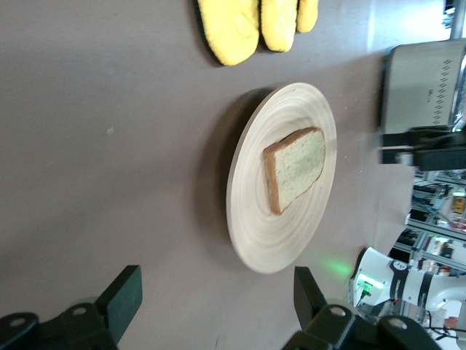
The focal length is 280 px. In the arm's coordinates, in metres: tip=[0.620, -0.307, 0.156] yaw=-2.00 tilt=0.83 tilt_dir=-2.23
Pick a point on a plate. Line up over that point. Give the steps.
Plate: pixel (266, 244)
Going straight down, the gripper lands at: (101, 215)
Offset right in the picture ≈ 0.236 m
Offset up in the picture ≈ -0.117 m
Picture right, in the arm's axes = (cos(yaw), sin(yaw)) = (cos(-2.00), sin(-2.00)) = (-0.416, -0.909)
Picture up, in the arm's axes = (-sin(yaw), cos(yaw)) = (0.909, -0.416)
Move = offset right · picture right + offset up · picture up = 0.236 · (-0.416, -0.909) + (-0.117) · (0.909, -0.416) = (-0.205, -0.166) m
Target = tip + move = (0.620, -0.307) + (-0.205, -0.166) = (0.415, -0.473) m
Length of the move = √((-0.205)² + (-0.166)²) = 0.264 m
Lined up to begin with (within 0.02 m)? 0.264 ≥ 0.02, so no
